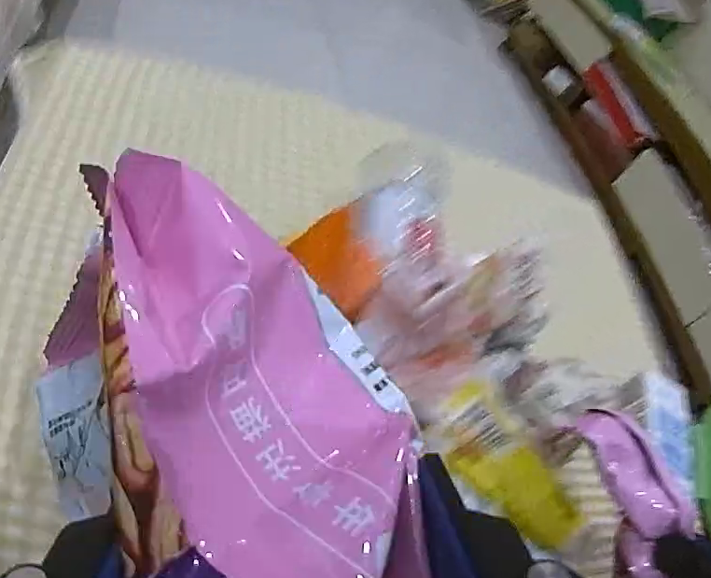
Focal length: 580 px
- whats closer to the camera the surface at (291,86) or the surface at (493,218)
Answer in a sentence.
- From the camera's viewpoint, the closer of the surface at (291,86) and the surface at (493,218) is the surface at (493,218).
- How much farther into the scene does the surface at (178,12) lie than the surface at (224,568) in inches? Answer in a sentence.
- From the camera, the surface at (178,12) is more distant than the surface at (224,568) by 49 in.
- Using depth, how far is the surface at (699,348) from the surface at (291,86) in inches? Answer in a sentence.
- The segment joining the surface at (699,348) and the surface at (291,86) has a length of 47 in.
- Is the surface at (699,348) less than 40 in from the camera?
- No.
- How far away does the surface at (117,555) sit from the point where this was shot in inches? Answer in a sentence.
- The surface at (117,555) has a depth from the camera of 3 in.
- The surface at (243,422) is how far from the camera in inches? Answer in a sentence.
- The distance from the camera to the surface at (243,422) is 4 in.
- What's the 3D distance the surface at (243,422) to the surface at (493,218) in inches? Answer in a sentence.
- The distance of the surface at (243,422) from the surface at (493,218) is about 17 in.
